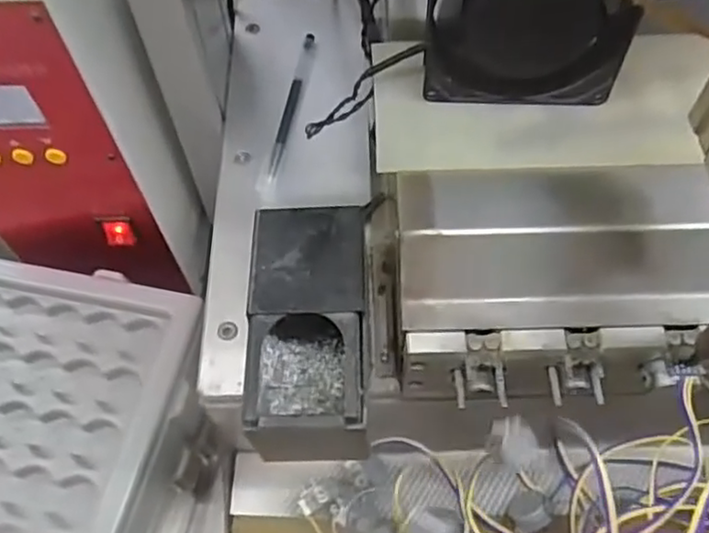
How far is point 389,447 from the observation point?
0.438 m

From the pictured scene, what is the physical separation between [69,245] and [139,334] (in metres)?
0.080

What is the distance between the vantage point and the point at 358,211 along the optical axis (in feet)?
1.082

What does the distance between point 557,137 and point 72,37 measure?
0.244 m

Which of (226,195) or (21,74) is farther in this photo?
(226,195)

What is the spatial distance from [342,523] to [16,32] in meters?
0.322

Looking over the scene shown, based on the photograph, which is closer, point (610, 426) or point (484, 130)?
point (484, 130)

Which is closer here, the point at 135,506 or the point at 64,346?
the point at 135,506

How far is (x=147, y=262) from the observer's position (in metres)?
0.472

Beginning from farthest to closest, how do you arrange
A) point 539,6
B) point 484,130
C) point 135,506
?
point 135,506 > point 484,130 > point 539,6

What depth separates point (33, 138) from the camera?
0.381 meters

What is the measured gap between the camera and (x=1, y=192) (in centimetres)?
41.8

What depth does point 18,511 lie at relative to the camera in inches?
15.59

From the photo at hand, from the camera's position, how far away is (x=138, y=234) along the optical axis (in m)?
0.461

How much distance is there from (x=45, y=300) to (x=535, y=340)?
13.61 inches

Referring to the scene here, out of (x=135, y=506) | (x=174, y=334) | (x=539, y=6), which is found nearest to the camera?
(x=539, y=6)

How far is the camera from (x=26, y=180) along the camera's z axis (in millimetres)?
409

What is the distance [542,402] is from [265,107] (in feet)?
0.910

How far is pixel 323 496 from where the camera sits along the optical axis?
1.331 ft

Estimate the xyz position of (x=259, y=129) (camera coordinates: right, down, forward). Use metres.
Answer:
(-0.064, -0.092, 0.442)

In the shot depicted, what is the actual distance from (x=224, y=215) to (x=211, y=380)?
0.111 metres

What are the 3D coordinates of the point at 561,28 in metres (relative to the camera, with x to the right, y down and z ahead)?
(0.093, -0.107, 0.296)

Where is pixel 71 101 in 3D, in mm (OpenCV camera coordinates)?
(-152, -89, 354)
